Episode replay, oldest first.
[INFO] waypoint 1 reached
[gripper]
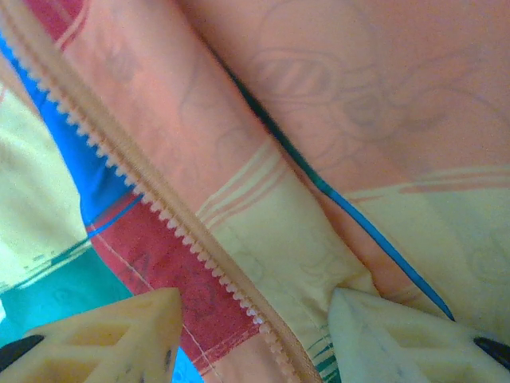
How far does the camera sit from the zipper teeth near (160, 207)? Estimated at 9.0 centimeters.
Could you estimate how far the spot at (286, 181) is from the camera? 8.2 centimeters from the camera.
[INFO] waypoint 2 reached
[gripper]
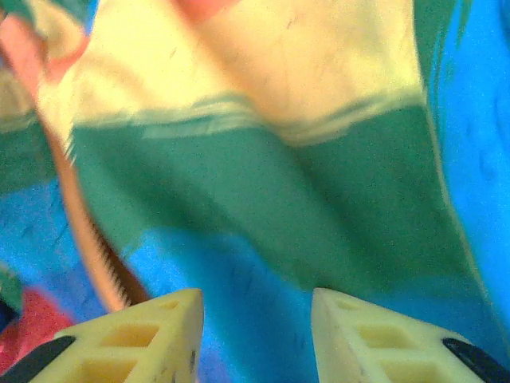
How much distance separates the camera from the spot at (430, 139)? I'd say 9.1 centimeters.
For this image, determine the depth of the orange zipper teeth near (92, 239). The camera is 14.8 centimeters from the orange zipper teeth near (92, 239).
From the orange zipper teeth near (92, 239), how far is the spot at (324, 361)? About 11.9 centimeters, straight-line.
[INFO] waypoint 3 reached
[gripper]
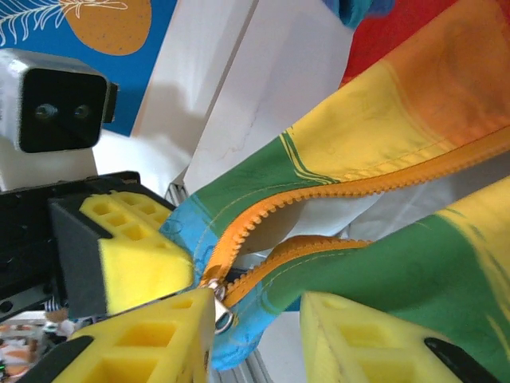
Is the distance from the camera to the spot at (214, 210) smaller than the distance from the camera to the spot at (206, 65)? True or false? True
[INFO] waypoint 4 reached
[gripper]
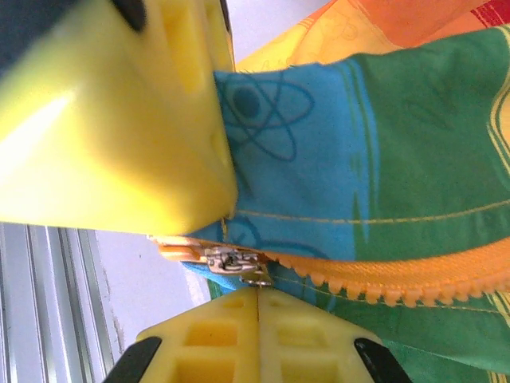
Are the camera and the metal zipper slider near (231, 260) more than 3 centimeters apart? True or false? True
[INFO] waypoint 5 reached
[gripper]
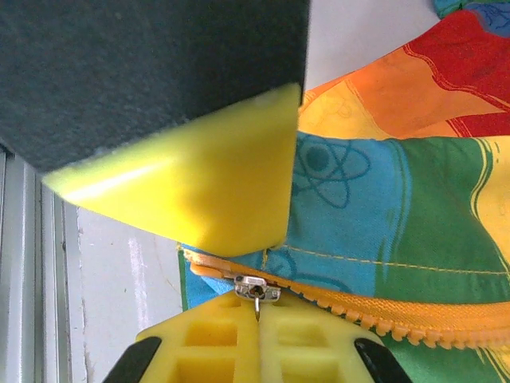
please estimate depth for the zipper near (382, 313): I'd say 8.6 centimeters.
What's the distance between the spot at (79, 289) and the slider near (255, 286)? Around 17.6 centimeters, point to point.
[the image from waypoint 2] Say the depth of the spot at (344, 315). Roughly 7.3 centimeters from the viewpoint.
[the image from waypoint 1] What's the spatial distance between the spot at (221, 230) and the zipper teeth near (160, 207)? 1.9 centimeters
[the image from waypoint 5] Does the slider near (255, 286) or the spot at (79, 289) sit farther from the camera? It would be the spot at (79, 289).
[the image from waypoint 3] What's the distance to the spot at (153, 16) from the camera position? The depth is 61.3 centimeters.
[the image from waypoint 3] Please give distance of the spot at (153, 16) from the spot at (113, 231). About 61.3 centimeters.
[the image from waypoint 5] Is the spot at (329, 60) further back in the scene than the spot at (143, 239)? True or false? True
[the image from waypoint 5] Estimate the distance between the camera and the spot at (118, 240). Looks like 22.0 centimeters.
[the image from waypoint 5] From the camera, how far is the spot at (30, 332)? About 19.7 centimeters from the camera.
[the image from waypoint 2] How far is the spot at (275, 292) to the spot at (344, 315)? 3.7 centimeters
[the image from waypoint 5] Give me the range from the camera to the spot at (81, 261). 21.6 centimeters from the camera.
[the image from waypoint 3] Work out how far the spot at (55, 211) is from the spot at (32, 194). 1.5 centimeters or so.
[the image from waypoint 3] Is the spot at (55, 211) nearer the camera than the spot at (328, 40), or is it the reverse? The spot at (55, 211) is nearer.
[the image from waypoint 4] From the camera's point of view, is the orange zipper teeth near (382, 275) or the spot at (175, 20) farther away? My answer is the orange zipper teeth near (382, 275).
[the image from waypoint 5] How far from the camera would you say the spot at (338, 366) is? Looks like 5.8 centimeters.
